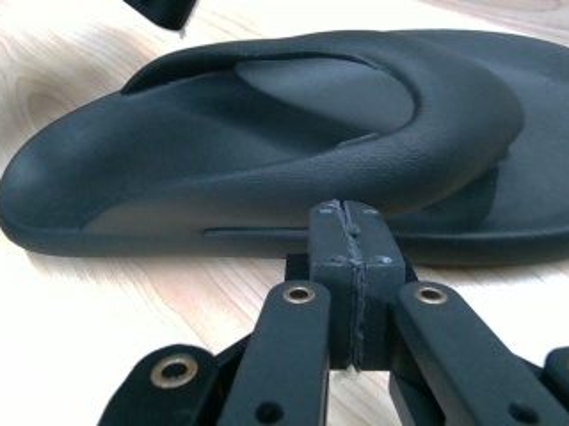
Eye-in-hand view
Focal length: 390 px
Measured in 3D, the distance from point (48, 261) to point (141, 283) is 60 mm.
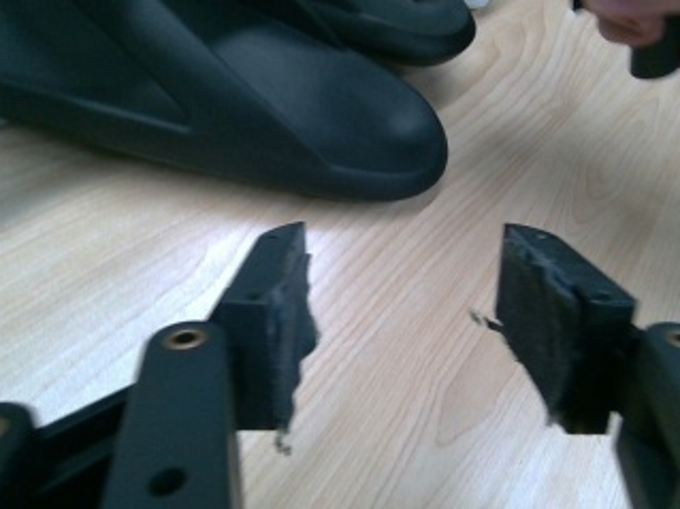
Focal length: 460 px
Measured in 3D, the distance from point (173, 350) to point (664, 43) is 258 mm.
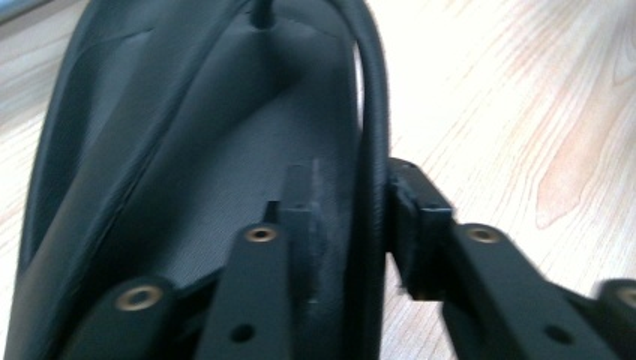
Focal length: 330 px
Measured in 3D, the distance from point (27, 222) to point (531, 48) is 266 mm.
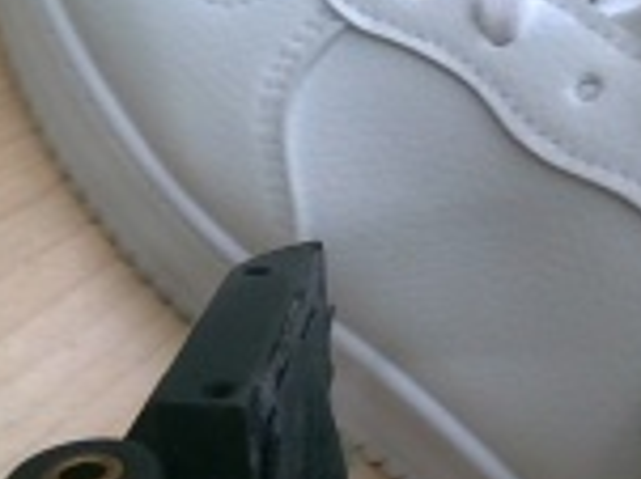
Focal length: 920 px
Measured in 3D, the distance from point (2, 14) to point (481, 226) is 111 mm.
